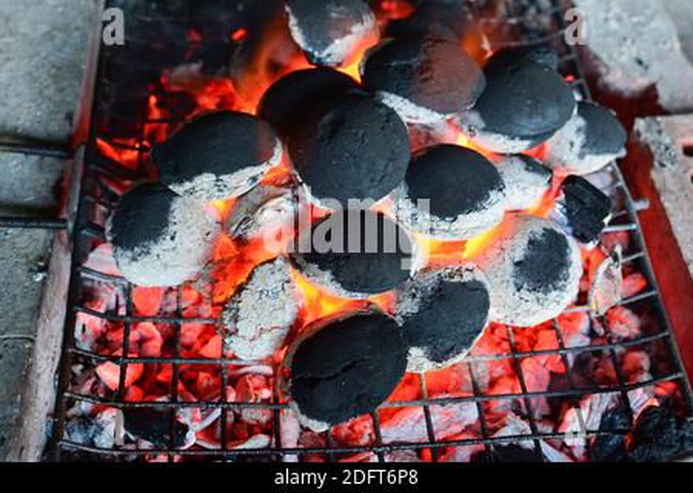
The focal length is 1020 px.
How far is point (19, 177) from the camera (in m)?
0.46
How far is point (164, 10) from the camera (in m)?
0.55
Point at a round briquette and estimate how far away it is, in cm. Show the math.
Pixel: (217, 156)
Endpoints: (159, 168), (281, 142)
Apparent size = sqrt((281 - 159)**2 + (168 - 142)**2) = 125 px
True size ~ 5.2 cm
Distance = focal length * true size / apparent size = 1020 * 5.2 / 125 = 42.4 cm
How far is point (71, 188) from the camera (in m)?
0.46
